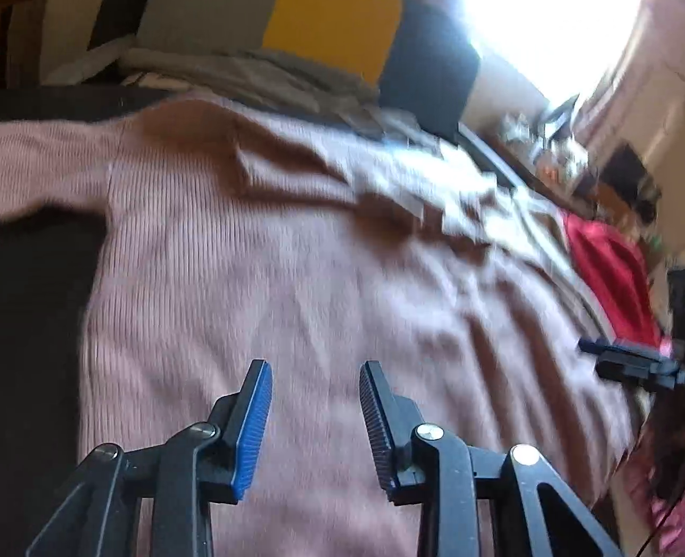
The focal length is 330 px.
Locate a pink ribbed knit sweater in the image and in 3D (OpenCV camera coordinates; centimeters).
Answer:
(301, 272), at (-2.5, -0.3, 20.5)

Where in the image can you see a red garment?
[610,278]

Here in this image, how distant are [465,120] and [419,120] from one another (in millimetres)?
472

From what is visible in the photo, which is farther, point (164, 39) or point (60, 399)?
point (164, 39)

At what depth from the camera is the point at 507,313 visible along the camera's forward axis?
0.880 feet

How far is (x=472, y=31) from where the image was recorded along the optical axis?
2.877ft

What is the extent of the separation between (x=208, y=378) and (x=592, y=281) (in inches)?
22.89

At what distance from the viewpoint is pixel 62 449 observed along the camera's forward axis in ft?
0.29

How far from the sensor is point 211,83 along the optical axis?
2.075ft

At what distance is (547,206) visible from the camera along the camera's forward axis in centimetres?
56.0

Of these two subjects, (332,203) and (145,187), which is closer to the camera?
(145,187)

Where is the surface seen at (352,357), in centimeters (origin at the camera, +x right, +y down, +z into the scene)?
(0.6, 4.3, 17.7)

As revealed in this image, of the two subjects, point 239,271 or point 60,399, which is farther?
point 239,271

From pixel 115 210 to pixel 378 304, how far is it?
18.9 cm

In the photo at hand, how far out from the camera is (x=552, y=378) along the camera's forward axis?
8.99 inches

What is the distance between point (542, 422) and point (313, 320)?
186 millimetres

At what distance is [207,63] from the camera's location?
65.0 cm

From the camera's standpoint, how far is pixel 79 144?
209 millimetres

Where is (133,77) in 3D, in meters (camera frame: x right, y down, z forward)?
(-0.493, -0.494, 0.570)
